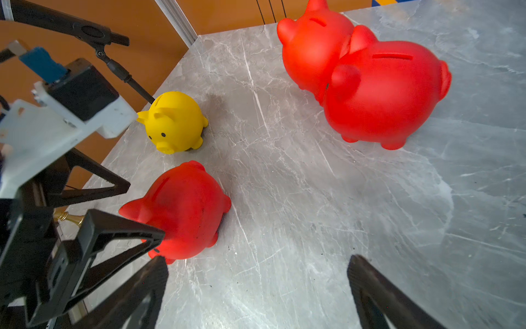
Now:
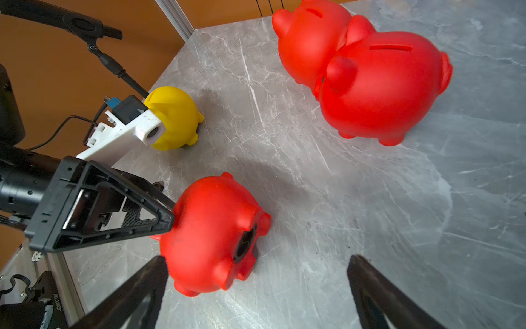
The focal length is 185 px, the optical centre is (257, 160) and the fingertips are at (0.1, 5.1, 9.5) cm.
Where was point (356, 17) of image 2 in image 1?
[358, 27]
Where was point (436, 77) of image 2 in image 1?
[436, 85]
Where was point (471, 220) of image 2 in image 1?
[472, 221]
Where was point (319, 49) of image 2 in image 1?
[322, 56]
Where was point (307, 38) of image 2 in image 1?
[311, 46]
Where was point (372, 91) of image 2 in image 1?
[374, 97]
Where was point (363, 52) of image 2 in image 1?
[365, 60]
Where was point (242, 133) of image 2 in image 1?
[246, 137]
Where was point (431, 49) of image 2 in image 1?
[431, 58]
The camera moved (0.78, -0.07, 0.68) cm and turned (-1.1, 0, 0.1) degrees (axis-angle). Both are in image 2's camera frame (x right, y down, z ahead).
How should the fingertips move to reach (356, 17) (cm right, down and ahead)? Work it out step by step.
Match in image 1: (358, 27)
Lens distortion: small
With the camera's turn undone = (358, 27) rotated by (1.1, 0, -0.1) degrees = (359, 21)
Shift in y = 21 − 17 = 4 px, too small to triangulate
Depth ≈ 18.7 cm
Right of the camera ≈ 10.0 cm
Down from the camera ≈ -13.6 cm
From the fingertips = (right, down, depth) − fingertips = (10.0, -13.6, 18.7) − (0.1, 5.1, 9.5) = (9.9, -18.7, 9.2) cm
Between the fingers? no
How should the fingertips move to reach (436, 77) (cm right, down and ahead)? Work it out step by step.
Match in image 1: (436, 85)
Lens distortion: small
With the camera's turn undone = (436, 85) rotated by (1.1, 0, -0.1) degrees = (437, 81)
Shift in y = 81 − 77 = 4 px, too small to triangulate
Depth ≈ 16.3 cm
Right of the camera ≈ 15.9 cm
Down from the camera ≈ -6.8 cm
From the fingertips = (right, down, depth) − fingertips = (15.9, -6.8, 16.3) − (0.1, 5.1, 9.5) = (15.8, -11.9, 6.8) cm
Between the fingers? no
